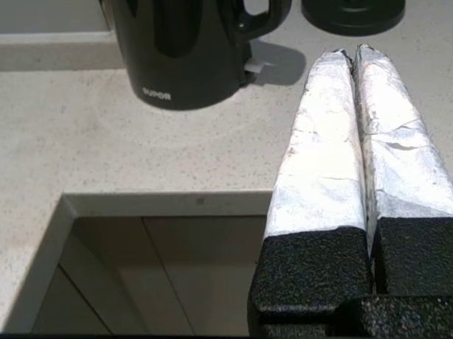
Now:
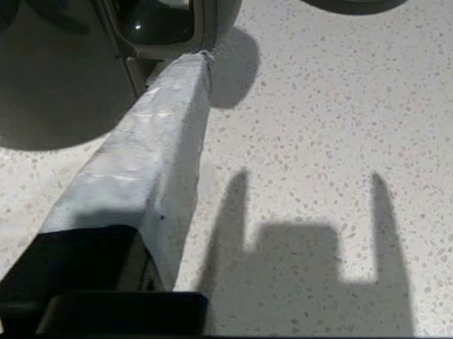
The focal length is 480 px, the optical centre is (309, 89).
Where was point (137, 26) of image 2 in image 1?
[241, 25]
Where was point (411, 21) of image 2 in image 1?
[398, 36]
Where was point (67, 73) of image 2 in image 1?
[210, 49]
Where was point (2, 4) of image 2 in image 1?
[191, 4]
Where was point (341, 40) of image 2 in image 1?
[354, 49]
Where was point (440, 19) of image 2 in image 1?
[416, 33]
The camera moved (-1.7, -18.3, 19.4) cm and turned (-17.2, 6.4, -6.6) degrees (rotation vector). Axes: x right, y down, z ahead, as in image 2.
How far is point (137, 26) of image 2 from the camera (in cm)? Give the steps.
In image 1: (241, 25)
Lens distortion: small
Corrected for the turn = (241, 25) rotated by (17.2, -6.4, 6.6) degrees = (193, -148)
Parallax in y = -148 - 26 = -174 px
Pixels from centre = -148 - 89 = -237 px
Depth = (focal length * move down - pixels from centre * move ahead) / parallax = (480 * (-18.3) - (-237) * 19.4) / (-174) = (-8784 - (-4597.8)) / (-174) = -4186.2 / (-174) = 24.1 cm
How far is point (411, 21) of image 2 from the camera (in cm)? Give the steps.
In image 1: (398, 36)
Lens distortion: small
Corrected for the turn = (398, 36) rotated by (17.2, -6.4, 6.6) degrees = (363, -109)
Parallax in y = -109 - 21 = -130 px
Pixels from centre = -109 - 89 = -198 px
Depth = (focal length * move down - pixels from centre * move ahead) / parallax = (480 * (-18.3) - (-198) * 19.4) / (-130) = (-8784 - (-3841.2)) / (-130) = -4942.8 / (-130) = 38.0 cm
